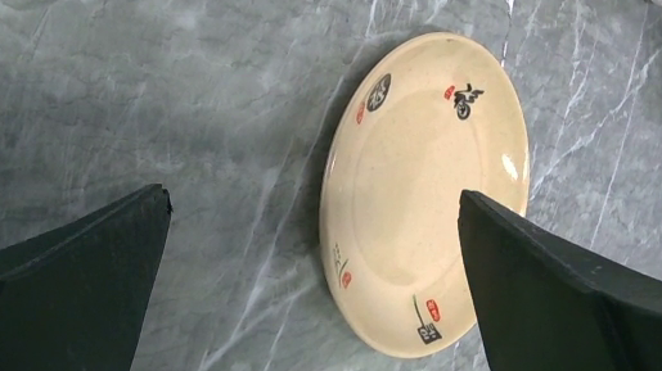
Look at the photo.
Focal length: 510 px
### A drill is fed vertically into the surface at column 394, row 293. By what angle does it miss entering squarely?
About 17°.

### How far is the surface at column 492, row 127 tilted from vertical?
About 57°.

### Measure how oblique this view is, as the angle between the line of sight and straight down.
About 42°.

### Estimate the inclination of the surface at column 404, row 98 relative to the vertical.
About 84°.

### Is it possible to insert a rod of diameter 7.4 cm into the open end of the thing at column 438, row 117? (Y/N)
Y.

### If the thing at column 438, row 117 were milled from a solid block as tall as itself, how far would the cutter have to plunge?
About 1.5 cm.

